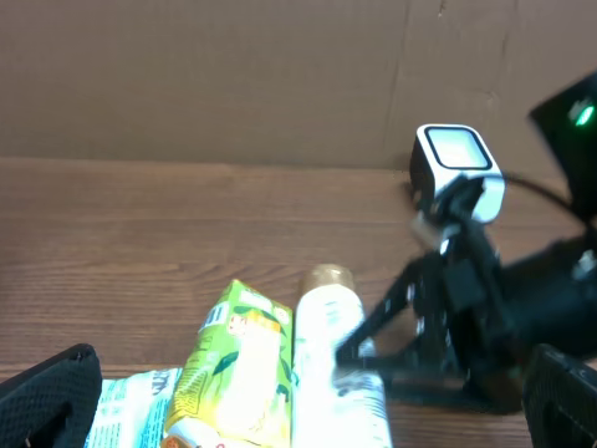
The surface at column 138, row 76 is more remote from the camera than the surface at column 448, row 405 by 337 mm.
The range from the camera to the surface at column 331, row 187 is 570 mm.
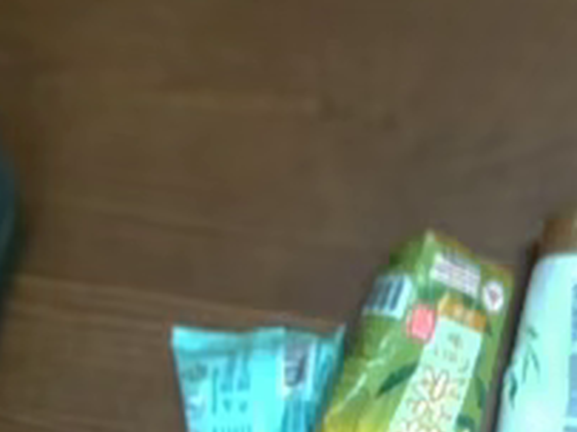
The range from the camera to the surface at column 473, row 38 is 517 mm.
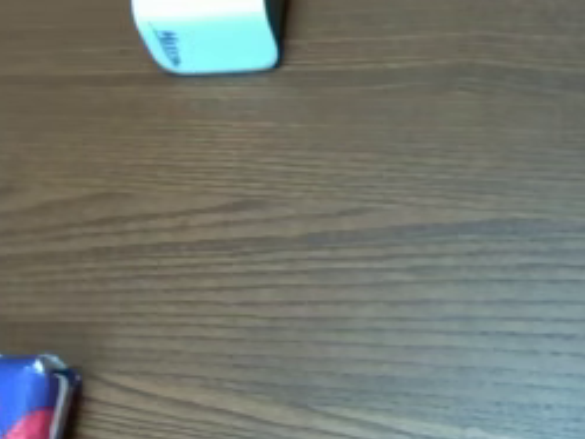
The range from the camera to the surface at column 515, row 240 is 419 mm.
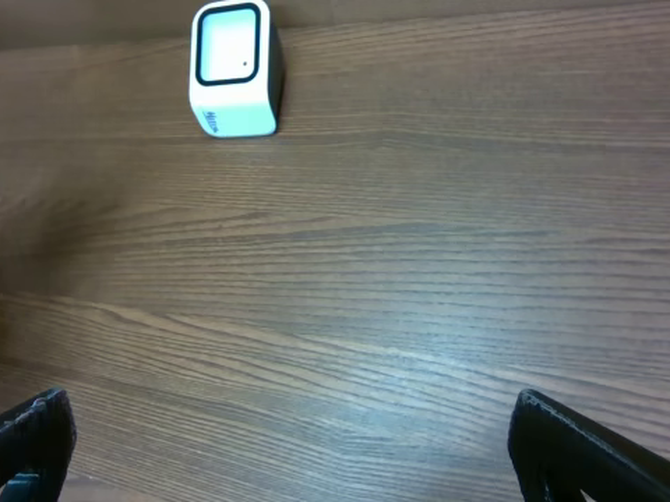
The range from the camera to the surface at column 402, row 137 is 471 mm.
